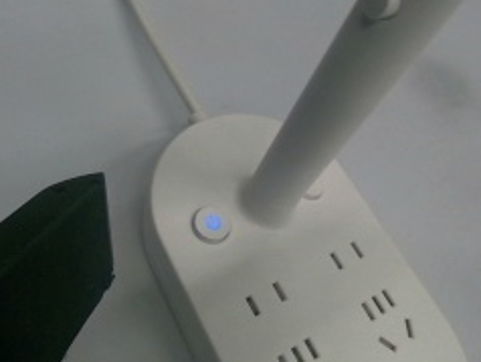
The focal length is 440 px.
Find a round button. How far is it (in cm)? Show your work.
Location: (211, 225)
Opposite edges: (195, 218), (228, 234)
Apparent size = sqrt((228 - 195)^2 + (234 - 218)^2) = 37 px
Physical size ≈ 1.5 cm
Distance from the camera = focal length * physical size / apparent size = 440 * 1.5 / 37 = 17.8 cm
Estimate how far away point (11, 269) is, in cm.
6.3
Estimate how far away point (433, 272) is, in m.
0.245
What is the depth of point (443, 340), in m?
0.187
